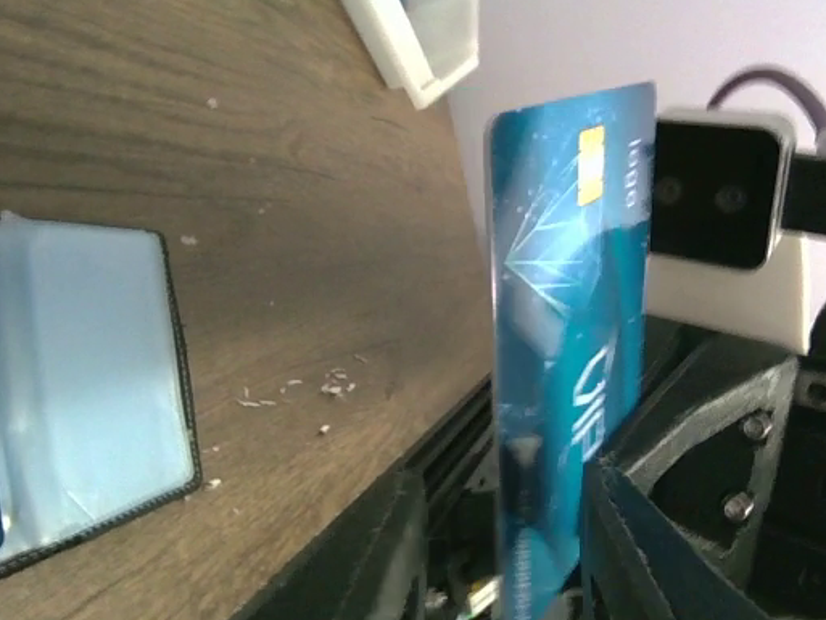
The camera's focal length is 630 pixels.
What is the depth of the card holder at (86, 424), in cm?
20.5
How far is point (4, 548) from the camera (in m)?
0.169
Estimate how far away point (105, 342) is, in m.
0.209
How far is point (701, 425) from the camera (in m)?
0.136
